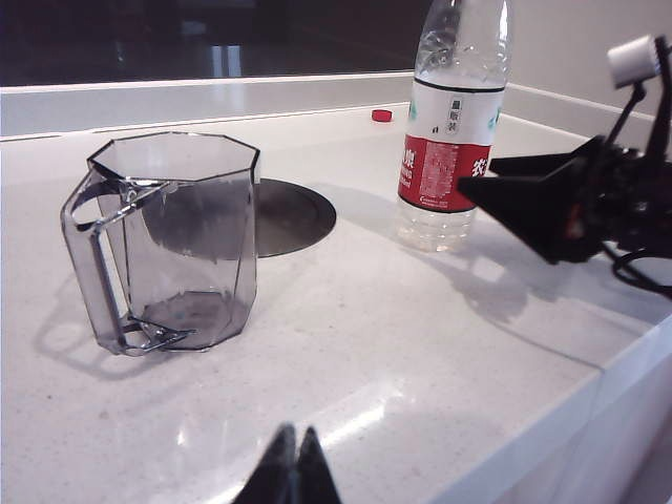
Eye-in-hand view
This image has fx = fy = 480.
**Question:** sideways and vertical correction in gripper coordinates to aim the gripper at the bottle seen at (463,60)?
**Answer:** It's 3.4 in to the right and 1.4 in up in the gripper's frame.

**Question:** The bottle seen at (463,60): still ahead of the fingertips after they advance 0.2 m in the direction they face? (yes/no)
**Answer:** Yes

